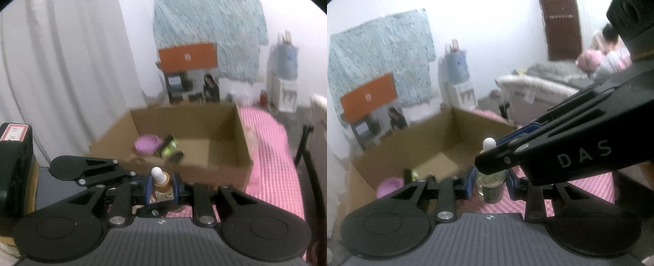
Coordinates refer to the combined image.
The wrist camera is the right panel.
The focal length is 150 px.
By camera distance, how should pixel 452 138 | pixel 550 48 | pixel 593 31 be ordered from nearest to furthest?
pixel 452 138
pixel 593 31
pixel 550 48

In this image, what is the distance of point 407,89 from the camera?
4.913 ft

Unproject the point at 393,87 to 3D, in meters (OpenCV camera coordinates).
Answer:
(-0.696, -0.339, 0.897)

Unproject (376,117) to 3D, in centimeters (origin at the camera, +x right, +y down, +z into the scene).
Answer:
(-82.2, -12.7, 86.7)

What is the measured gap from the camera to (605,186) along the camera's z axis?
22.4 cm

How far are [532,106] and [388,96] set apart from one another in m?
0.961

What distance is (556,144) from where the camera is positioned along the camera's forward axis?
6.1cm

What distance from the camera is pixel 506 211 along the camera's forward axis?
9.31 inches

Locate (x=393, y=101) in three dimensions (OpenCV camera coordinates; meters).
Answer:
(-0.707, -0.245, 0.937)

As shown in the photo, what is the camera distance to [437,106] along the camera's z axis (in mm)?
1795

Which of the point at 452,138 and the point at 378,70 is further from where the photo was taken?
the point at 378,70

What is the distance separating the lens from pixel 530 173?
7.3 centimetres

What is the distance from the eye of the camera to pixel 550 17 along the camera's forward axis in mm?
2107

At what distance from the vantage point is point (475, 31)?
5.541 feet

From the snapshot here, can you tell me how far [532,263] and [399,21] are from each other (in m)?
1.962

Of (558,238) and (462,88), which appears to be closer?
(558,238)

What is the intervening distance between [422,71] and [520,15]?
186.0cm

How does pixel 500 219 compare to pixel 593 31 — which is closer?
pixel 500 219

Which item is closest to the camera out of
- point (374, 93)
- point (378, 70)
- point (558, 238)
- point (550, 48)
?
point (558, 238)

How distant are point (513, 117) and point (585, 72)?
62.6 centimetres

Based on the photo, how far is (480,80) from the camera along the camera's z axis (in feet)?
6.622

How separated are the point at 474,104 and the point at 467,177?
5.990 feet

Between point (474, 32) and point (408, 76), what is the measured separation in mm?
1016
